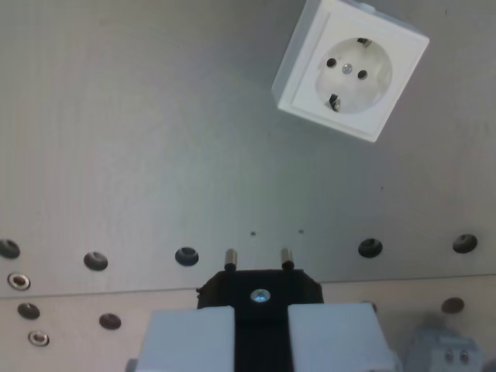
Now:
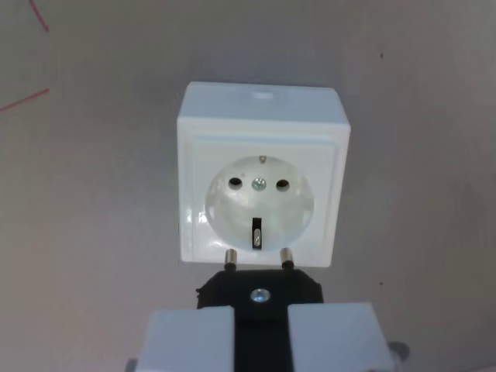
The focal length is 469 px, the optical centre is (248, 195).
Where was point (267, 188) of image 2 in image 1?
[351, 74]
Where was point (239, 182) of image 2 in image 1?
[333, 64]
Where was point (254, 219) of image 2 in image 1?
[332, 95]
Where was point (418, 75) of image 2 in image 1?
[464, 33]
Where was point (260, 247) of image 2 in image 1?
[337, 111]
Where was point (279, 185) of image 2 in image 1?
[359, 75]
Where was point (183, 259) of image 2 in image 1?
[279, 107]
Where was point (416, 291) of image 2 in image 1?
[405, 200]
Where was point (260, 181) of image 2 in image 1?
[347, 67]
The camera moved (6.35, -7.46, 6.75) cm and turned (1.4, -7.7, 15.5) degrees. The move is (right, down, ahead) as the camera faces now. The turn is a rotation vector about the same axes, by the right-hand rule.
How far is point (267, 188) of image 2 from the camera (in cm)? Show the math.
Same point in image 1: (351, 74)
Lens distortion: small
Without the rotation = (351, 74) rotated by (-1.4, 7.7, -15.5) degrees = (381, 50)
Disparity in y = 50 - 188 = -138 px
Pixels from centre = 50 - 195 = -145 px
Depth = (focal length × move down - pixels from centre × move ahead) / disparity = (469 × (-7.46) - (-145) × 6.75) / (-138) = (-3498.74 - (-978.75)) / (-138) = -2519.99 / (-138) = 18.3 cm
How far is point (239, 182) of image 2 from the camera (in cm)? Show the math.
Same point in image 1: (333, 64)
Lens distortion: small
Without the rotation = (333, 64) rotated by (-1.4, 7.7, -15.5) degrees = (360, 46)
Disparity in y = 46 - 182 = -136 px
Pixels from centre = 46 - 195 = -149 px
Depth = (focal length × move down - pixels from centre × move ahead) / disparity = (469 × (-7.46) - (-149) × 6.75) / (-136) = (-3498.74 - (-1005.75)) / (-136) = -2492.99 / (-136) = 18.3 cm
